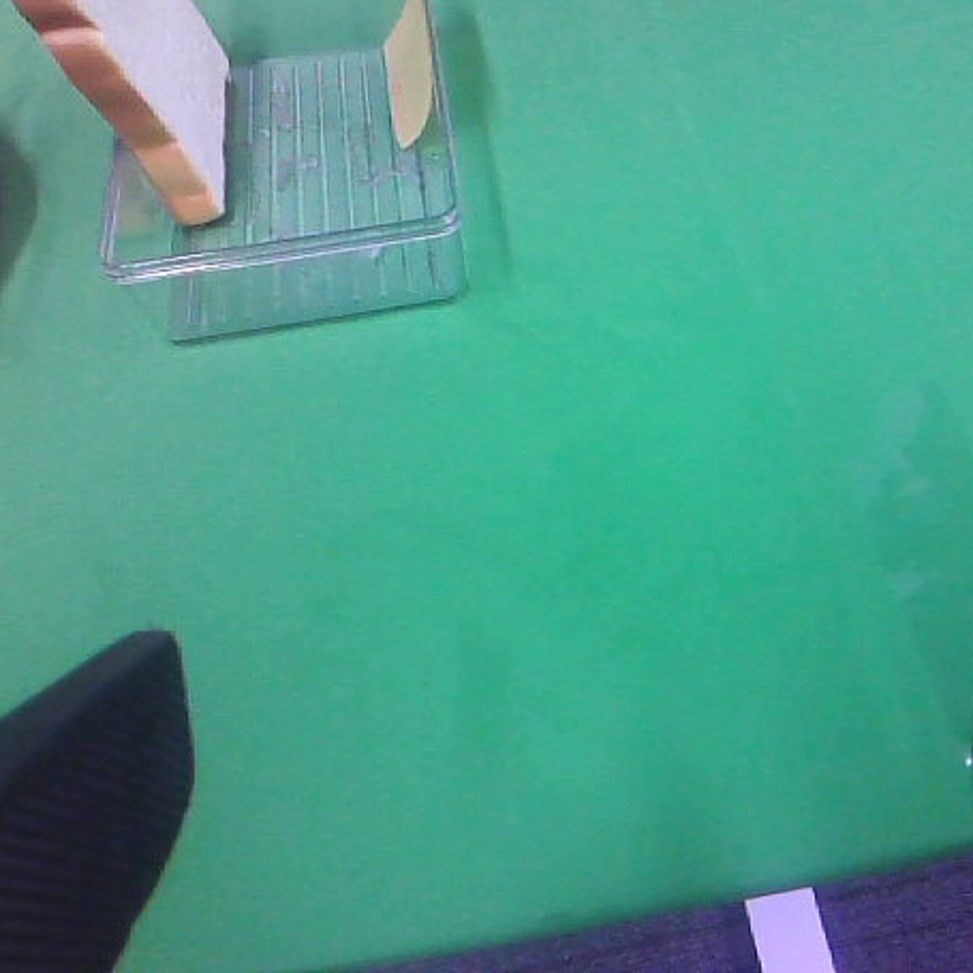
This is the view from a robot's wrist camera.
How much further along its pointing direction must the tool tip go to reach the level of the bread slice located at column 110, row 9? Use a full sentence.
Moving straight along its axis, the tool tip reaches the level of the bread slice located at column 110, row 9 after 32.1 centimeters.
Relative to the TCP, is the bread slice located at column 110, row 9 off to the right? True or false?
false
